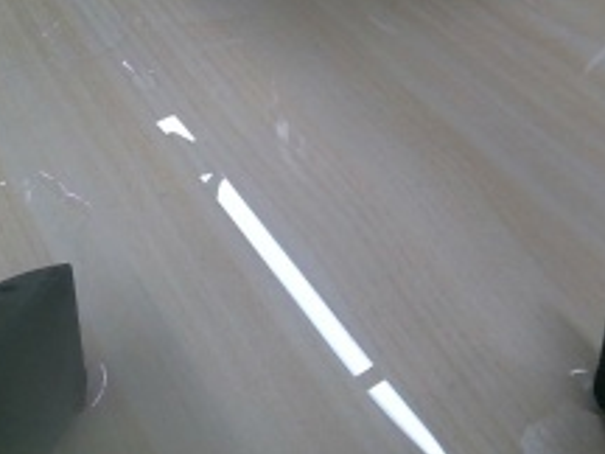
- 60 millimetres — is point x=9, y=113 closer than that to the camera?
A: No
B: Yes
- A
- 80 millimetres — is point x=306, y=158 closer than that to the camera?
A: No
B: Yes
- A
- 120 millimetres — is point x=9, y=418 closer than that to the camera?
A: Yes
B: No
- A
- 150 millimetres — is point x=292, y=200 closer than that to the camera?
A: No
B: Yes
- B
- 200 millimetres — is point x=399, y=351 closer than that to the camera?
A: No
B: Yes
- B
